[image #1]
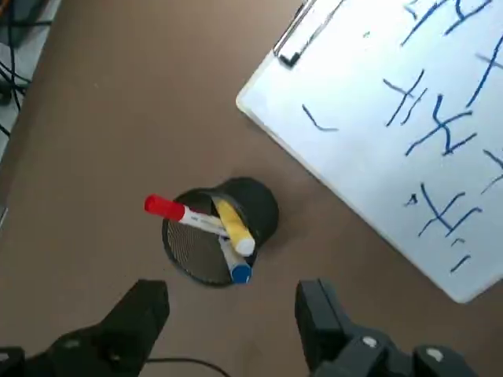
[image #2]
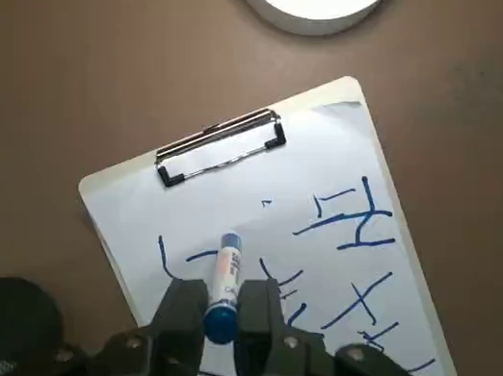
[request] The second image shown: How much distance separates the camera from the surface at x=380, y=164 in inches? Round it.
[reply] 11 inches
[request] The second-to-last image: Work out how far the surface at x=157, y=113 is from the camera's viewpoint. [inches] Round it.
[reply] 14 inches
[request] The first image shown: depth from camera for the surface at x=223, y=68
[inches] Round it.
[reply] 13 inches
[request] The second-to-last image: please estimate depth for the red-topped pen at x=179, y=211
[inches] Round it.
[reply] 10 inches
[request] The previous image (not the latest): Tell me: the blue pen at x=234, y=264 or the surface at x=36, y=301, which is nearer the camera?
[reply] The blue pen at x=234, y=264
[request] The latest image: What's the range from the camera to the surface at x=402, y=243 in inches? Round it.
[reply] 11 inches
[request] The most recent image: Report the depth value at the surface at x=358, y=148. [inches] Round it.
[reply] 11 inches
